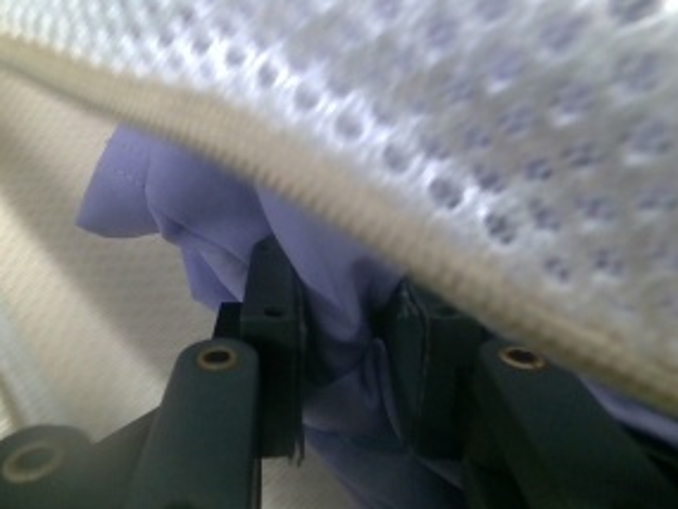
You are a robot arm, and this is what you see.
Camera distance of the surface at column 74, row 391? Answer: In this image, the depth of the surface at column 74, row 391 is roughly 12.0 cm.
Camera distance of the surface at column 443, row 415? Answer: In this image, the depth of the surface at column 443, row 415 is roughly 7.9 cm.
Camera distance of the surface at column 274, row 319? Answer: In this image, the depth of the surface at column 274, row 319 is roughly 7.5 cm.
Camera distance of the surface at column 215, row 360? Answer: In this image, the depth of the surface at column 215, row 360 is roughly 6.9 cm.
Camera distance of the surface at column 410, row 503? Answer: In this image, the depth of the surface at column 410, row 503 is roughly 8.3 cm.
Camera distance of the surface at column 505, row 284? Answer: In this image, the depth of the surface at column 505, row 284 is roughly 5.5 cm.
